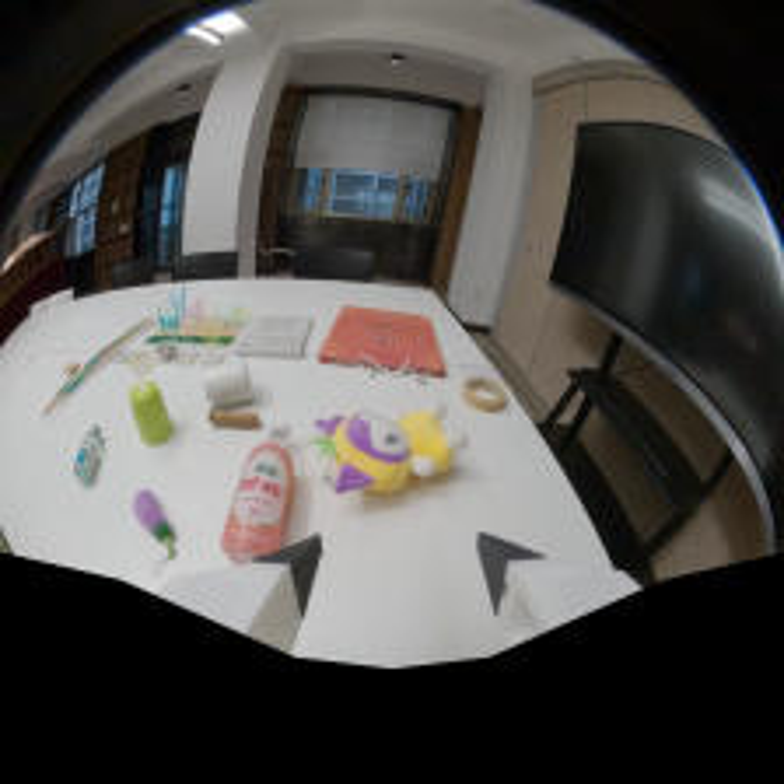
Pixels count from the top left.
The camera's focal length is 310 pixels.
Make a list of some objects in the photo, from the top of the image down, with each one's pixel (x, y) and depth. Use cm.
1. black chair: [337, 264]; 169.6 cm
2. black chair: [197, 264]; 141.4 cm
3. white notebook: [271, 334]; 74.1 cm
4. red folder: [383, 337]; 80.4 cm
5. white paper roll: [229, 386]; 46.9 cm
6. beige tape roll: [495, 397]; 66.7 cm
7. green cylinder: [152, 418]; 37.3 cm
8. yellow purple plush toy: [372, 453]; 36.9 cm
9. pink bottle: [260, 502]; 29.3 cm
10. purple eggplant toy: [145, 505]; 27.1 cm

